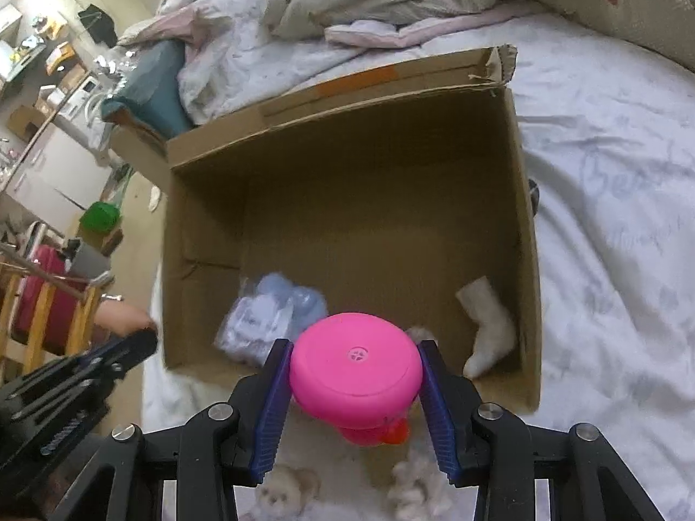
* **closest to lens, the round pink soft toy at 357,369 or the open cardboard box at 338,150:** The round pink soft toy
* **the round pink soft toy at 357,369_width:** 4.3 centimeters
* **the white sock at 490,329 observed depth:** 22.5 centimeters
